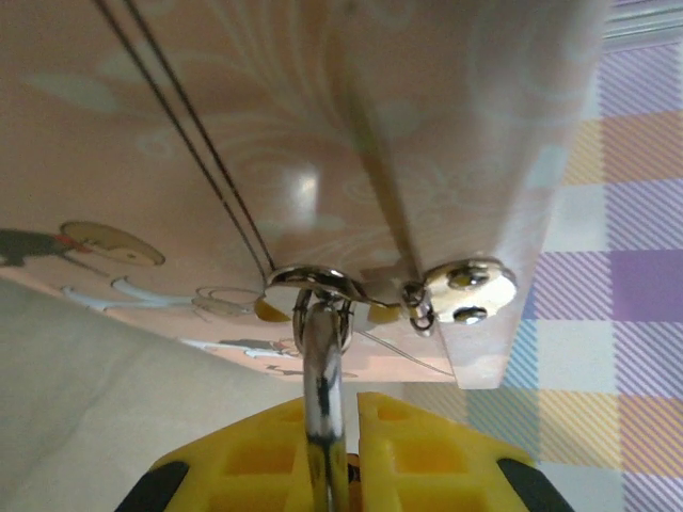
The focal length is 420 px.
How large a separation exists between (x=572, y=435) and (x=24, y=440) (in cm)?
58.7

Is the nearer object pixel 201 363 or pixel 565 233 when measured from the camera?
pixel 201 363

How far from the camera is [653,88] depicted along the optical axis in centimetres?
53.4

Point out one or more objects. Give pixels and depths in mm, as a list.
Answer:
- silvery shackle (323,368): 58 mm

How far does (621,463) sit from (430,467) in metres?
0.573

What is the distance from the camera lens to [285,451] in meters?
0.066

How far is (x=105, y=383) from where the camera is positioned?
10.5 centimetres

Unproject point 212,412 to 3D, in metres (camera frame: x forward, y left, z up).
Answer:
(0.148, 0.044, -0.055)

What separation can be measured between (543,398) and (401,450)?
0.549 metres

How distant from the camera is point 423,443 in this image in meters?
0.070

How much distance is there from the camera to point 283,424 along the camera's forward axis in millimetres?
75

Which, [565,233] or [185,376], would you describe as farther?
[565,233]

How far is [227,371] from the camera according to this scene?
0.520 ft

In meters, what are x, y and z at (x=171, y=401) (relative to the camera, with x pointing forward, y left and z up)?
(0.128, 0.051, -0.044)

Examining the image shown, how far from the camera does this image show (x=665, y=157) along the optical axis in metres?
0.520

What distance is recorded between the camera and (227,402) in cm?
15.7

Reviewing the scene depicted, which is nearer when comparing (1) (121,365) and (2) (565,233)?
(1) (121,365)

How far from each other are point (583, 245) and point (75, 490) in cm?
58.7
